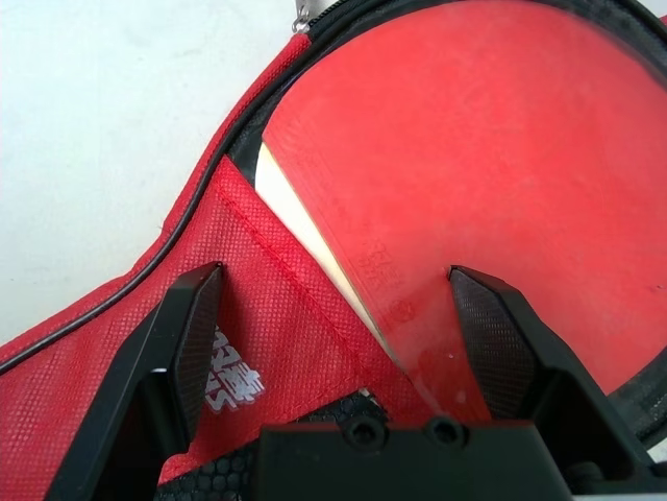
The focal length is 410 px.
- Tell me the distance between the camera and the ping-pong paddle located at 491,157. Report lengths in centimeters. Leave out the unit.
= 13.4
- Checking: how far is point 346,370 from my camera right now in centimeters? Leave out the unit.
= 11.9
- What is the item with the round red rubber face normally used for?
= Hitting a table tennis ball
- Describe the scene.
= A red mesh case with black trim lies open on a white surface, holding a paddle with a smooth red face. Two black gripper fingers with textured pads reach in from the bottom, one over the red fabric with white printed characters and the other over the paddle.
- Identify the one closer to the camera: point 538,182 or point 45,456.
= point 45,456
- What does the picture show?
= A black gripper is over a red-and-black fabric case with a red table tennis paddle partly tucked inside it.
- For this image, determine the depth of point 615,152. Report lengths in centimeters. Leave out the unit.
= 13.4
